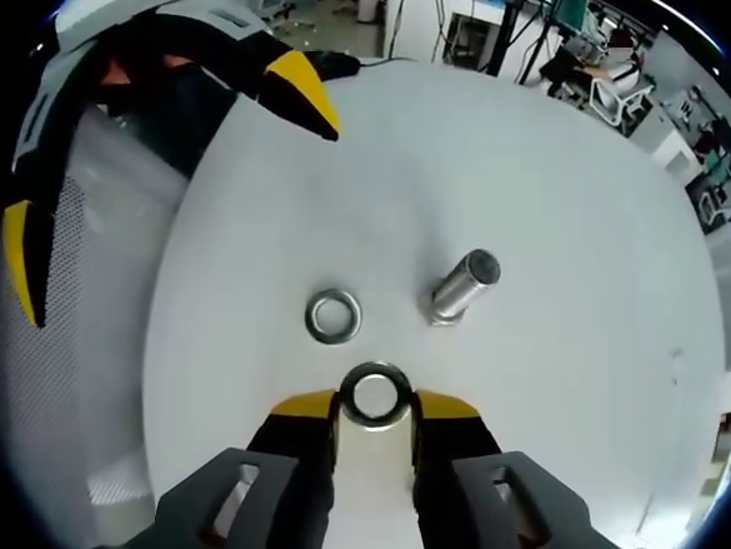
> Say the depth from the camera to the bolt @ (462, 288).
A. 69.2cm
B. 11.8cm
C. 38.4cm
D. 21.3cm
B
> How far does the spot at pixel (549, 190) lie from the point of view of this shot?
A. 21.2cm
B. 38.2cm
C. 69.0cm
A
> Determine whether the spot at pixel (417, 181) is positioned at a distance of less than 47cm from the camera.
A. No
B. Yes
B
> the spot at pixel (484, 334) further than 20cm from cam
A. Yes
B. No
B
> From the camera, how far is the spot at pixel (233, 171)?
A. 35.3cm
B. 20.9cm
B
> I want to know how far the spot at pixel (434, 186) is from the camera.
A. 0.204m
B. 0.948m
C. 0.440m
A
